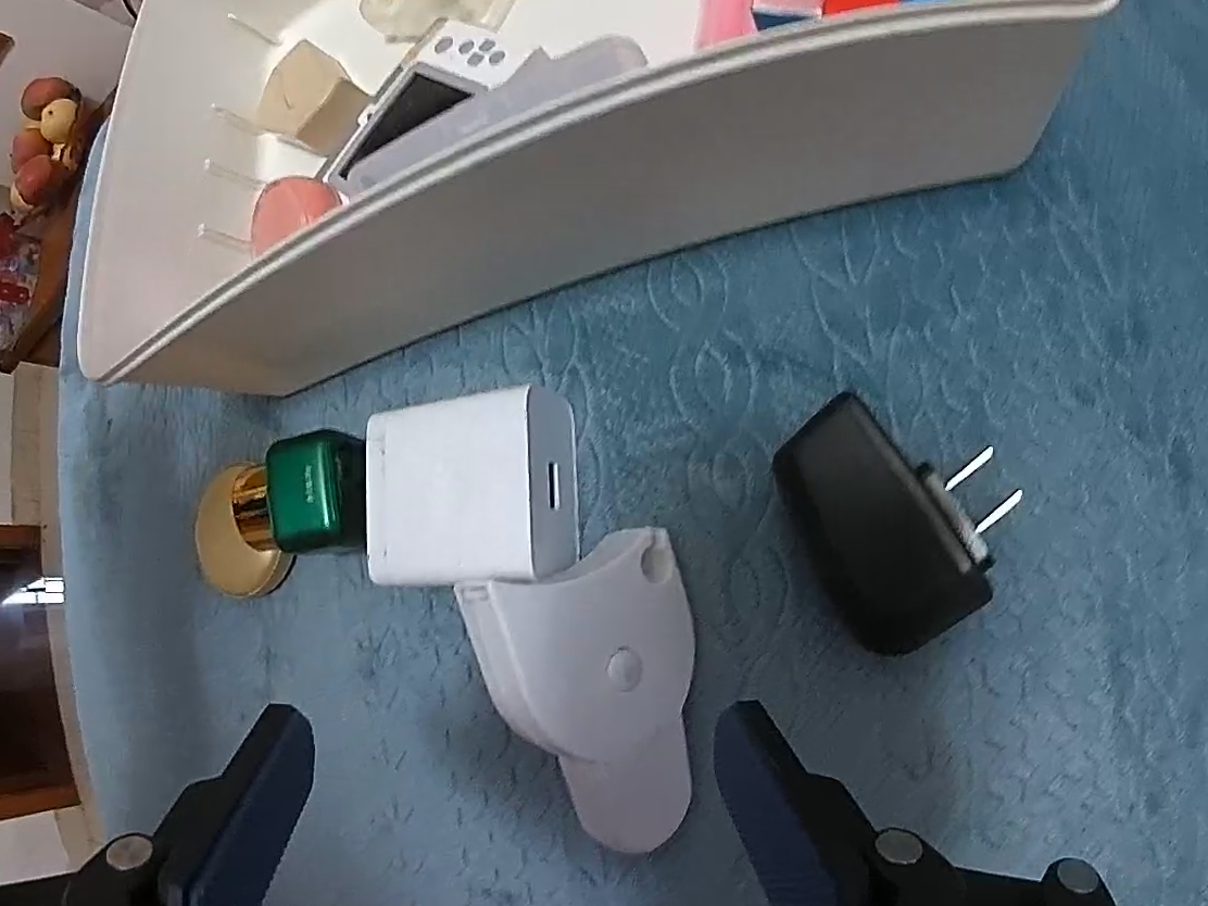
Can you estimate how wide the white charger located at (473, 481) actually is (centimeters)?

Around 5.6 centimeters

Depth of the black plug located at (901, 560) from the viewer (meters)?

Around 0.120 meters

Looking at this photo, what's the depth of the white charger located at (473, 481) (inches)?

Around 6.4 inches

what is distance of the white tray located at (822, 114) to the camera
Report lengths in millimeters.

Around 98 millimeters

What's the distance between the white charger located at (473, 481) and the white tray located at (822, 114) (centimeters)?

Around 11.5 centimeters

